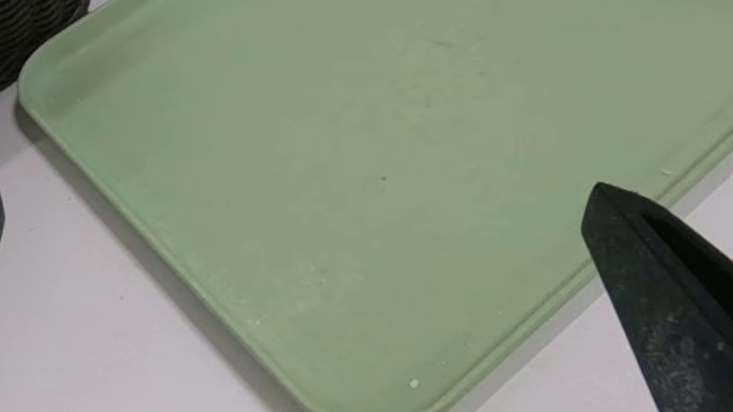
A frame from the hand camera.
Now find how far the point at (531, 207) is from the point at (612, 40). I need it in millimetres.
Roughly 95 millimetres
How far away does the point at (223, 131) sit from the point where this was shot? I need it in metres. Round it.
Roughly 0.34 metres
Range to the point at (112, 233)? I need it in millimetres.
Roughly 319 millimetres
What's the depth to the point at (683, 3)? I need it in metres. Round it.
Roughly 0.36 metres
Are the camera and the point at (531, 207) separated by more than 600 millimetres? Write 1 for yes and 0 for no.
0
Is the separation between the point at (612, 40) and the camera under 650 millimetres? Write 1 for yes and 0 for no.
1
